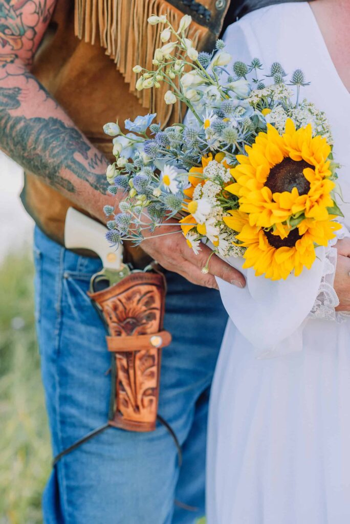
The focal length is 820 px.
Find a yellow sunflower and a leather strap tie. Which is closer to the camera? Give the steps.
Yellow sunflower: at (278, 247), depth ≈ 110.7 cm
Leather strap tie: at (138, 342), depth ≈ 156.5 cm
Comparison: 110.7 < 156.5
Closer to the camera: yellow sunflower
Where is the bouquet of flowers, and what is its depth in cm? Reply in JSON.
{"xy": [227, 159], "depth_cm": 111.8}
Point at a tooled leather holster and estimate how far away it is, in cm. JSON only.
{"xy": [134, 347], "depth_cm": 156.7}
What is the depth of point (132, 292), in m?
1.552
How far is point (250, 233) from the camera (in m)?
1.095
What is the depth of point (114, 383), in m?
1.600
